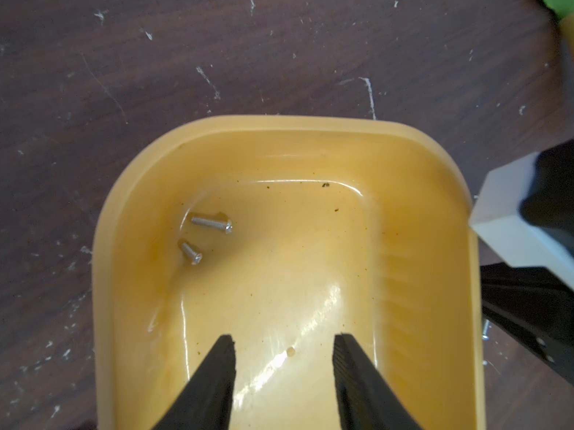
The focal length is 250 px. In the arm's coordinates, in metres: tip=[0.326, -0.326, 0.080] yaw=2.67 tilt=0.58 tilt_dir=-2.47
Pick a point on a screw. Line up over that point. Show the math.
Screw: at (221, 223)
Going straight down, the gripper lands at: (255, 297)
Gap right in the picture ≈ -0.021 m
Gap up in the picture ≈ 0.044 m
Picture right, in the arm's axes = (cos(yaw), sin(yaw)) = (cos(2.67), sin(2.67)) = (-0.891, 0.454)
Picture up, in the arm's axes = (-sin(yaw), cos(yaw)) = (-0.454, -0.891)
Move = gap right * picture right + gap up * picture up = -0.021 * (-0.891, 0.454) + 0.044 * (-0.454, -0.891) = (-0.001, -0.049) m
Goal = tip + move = (0.326, -0.326) + (-0.001, -0.049) = (0.325, -0.375) m
Distance to move = sqrt((-0.001)^2 + (-0.049)^2) = 0.049 m
Lined up to begin with (within 0.02 m)? 0.049 >= 0.02, so no
